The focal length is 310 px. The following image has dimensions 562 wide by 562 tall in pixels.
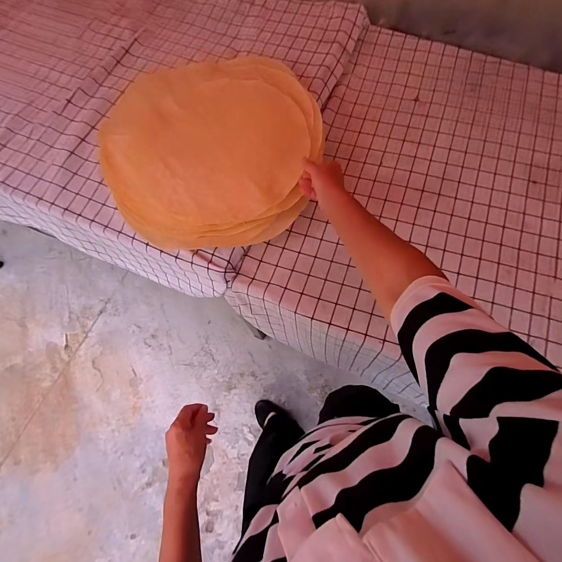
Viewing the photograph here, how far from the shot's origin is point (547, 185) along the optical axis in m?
0.658

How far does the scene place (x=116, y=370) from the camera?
130.2cm

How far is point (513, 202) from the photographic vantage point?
2.115 feet

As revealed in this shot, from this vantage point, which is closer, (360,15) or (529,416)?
(529,416)

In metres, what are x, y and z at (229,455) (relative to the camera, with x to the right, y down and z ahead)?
(-0.195, 0.655, 1.171)

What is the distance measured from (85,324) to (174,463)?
3.843 ft

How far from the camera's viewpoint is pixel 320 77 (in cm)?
73.3

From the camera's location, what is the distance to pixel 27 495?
116.8 cm

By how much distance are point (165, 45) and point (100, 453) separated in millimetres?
1388

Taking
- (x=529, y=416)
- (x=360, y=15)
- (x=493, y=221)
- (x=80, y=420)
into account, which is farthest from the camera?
(x=80, y=420)

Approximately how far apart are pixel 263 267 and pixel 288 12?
71.9 cm

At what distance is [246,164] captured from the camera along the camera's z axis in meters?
0.624

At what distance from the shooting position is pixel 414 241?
631 millimetres

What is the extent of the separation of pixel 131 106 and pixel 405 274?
0.677 metres

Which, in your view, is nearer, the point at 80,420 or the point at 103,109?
the point at 103,109

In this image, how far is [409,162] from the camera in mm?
690

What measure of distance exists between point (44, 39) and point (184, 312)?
0.963 meters

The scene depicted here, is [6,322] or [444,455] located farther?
[6,322]

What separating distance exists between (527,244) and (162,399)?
4.210ft

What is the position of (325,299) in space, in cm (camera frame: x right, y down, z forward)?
(8.5, 3.6, 60.3)

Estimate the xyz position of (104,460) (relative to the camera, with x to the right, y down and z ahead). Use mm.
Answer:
(-668, 679, 1184)

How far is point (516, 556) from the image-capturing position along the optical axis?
13.8 cm

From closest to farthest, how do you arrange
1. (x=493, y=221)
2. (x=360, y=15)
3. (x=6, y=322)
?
(x=493, y=221) < (x=360, y=15) < (x=6, y=322)
